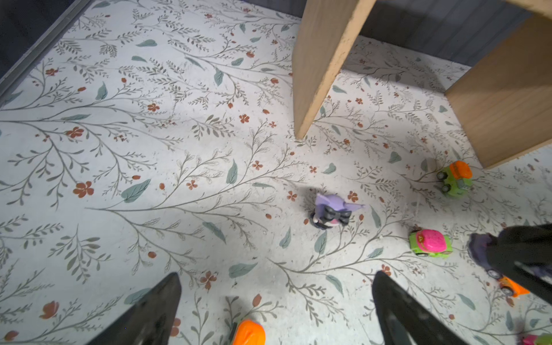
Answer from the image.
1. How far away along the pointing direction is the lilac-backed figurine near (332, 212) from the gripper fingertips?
10.2 cm
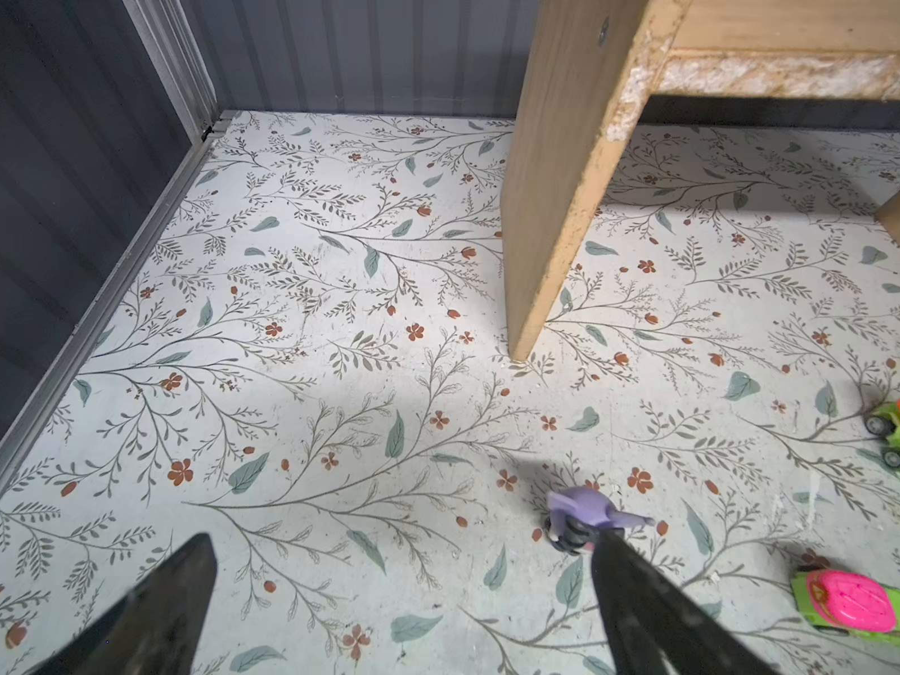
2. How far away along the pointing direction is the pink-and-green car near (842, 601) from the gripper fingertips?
5.8 cm
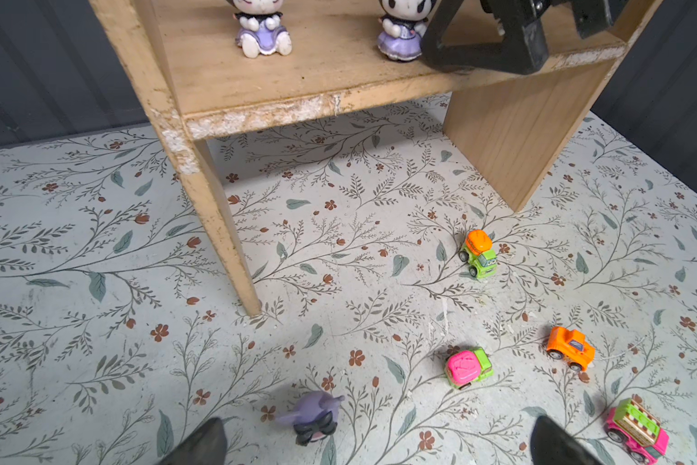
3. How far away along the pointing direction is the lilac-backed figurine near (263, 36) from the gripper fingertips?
16.3 cm
